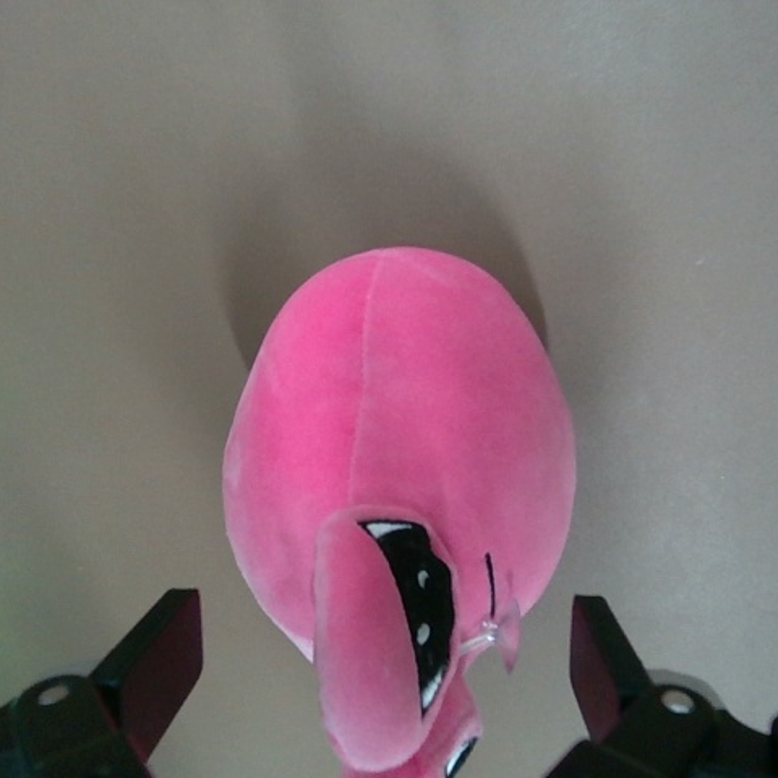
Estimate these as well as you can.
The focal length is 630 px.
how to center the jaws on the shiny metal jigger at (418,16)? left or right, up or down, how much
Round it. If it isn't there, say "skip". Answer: skip
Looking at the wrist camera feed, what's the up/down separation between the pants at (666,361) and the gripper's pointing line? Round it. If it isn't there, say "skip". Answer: skip
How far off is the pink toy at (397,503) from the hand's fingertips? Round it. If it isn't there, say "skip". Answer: 4 cm
